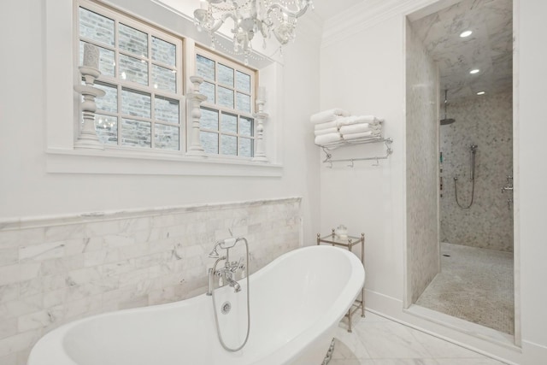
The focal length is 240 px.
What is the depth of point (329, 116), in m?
2.21
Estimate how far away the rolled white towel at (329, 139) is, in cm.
221.9
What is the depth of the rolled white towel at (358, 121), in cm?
205.5
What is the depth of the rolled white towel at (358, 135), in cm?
205.9
